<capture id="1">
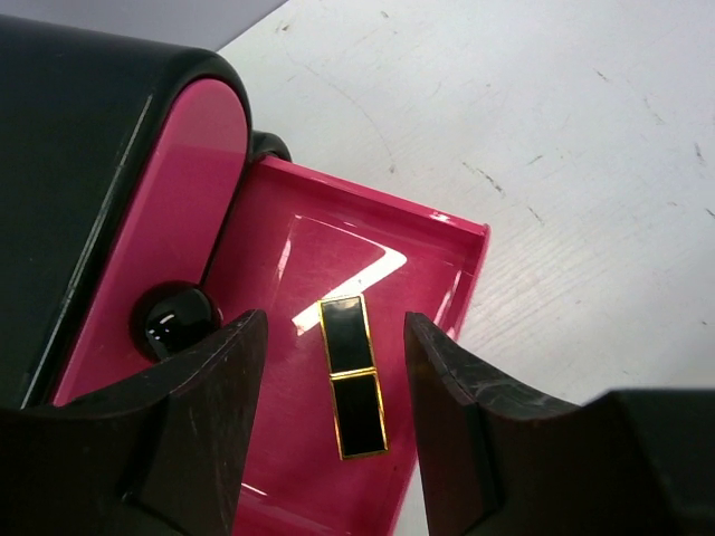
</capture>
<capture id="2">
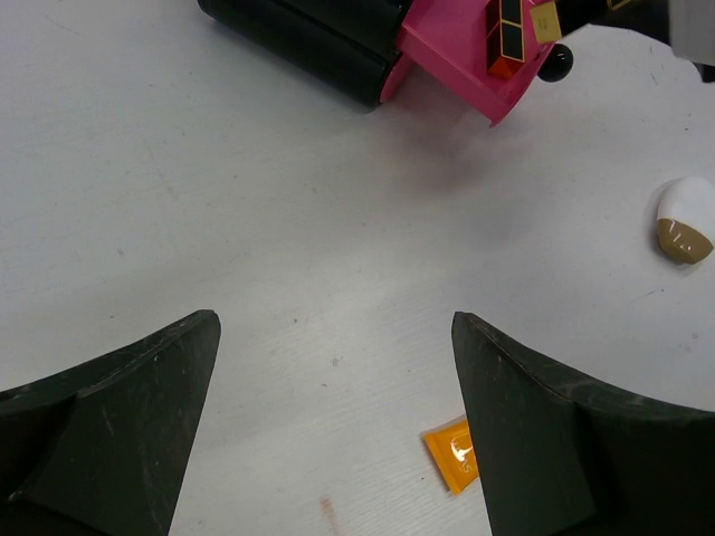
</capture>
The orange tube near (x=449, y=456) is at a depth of 32.1 centimeters.
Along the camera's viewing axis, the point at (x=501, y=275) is 38.8 centimeters out.
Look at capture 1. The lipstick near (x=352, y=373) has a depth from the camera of 20.2 centimeters.
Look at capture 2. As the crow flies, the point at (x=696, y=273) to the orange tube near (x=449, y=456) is 30.7 centimeters.
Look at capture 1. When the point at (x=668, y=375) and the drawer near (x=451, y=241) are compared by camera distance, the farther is the point at (x=668, y=375).
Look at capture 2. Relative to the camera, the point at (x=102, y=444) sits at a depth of 8.2 centimeters.
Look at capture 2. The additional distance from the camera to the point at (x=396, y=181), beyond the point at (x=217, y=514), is 10.3 centimeters.
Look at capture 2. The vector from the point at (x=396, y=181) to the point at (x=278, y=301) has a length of 15.6 centimeters.
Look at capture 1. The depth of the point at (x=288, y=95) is 34.0 centimeters.
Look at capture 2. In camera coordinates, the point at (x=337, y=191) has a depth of 39.2 centimeters.
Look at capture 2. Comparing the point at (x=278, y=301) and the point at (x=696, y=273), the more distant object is the point at (x=696, y=273).
